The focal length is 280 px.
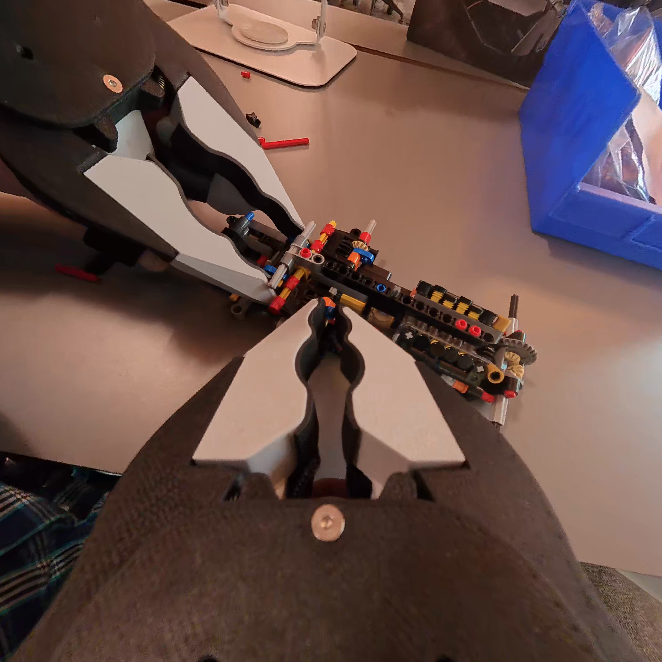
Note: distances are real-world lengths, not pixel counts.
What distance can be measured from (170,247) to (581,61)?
0.382 m

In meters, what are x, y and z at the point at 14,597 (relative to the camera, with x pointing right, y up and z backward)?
(-0.095, -0.080, -0.084)

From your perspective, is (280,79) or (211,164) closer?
(211,164)

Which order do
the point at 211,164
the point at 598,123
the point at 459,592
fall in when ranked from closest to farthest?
the point at 459,592 < the point at 211,164 < the point at 598,123

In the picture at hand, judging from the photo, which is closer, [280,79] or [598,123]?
[598,123]

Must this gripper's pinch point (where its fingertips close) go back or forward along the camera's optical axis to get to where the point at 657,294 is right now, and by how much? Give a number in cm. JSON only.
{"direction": "forward", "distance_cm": 8.8}

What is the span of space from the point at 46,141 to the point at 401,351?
14.6cm

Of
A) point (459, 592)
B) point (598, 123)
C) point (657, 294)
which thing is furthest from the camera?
point (657, 294)

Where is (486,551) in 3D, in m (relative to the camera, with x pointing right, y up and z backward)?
(0.026, -0.037, -0.046)

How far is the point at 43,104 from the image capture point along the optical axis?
0.312 ft

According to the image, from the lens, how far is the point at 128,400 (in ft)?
0.469

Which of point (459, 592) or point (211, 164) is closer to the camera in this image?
point (459, 592)

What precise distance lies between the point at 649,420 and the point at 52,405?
346 mm

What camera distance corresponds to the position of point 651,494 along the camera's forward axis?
156 millimetres

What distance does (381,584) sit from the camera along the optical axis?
0.043 metres

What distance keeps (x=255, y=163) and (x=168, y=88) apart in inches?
1.82

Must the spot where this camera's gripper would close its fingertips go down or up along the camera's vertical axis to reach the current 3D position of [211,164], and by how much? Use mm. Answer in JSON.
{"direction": "up", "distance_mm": 73}

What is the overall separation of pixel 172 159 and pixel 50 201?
0.209 feet

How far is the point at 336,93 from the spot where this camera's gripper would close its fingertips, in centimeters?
33.2

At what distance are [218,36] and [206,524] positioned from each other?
0.534 m

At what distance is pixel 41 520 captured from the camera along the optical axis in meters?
0.099

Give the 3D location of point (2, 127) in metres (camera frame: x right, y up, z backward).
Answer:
(-0.109, 0.067, -0.092)

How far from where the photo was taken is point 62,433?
132 millimetres

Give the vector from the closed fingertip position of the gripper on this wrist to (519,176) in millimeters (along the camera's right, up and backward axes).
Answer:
(206, 155, -152)

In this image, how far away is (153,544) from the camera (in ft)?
0.153

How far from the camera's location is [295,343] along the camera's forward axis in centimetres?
10.1

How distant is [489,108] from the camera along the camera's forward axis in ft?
1.250
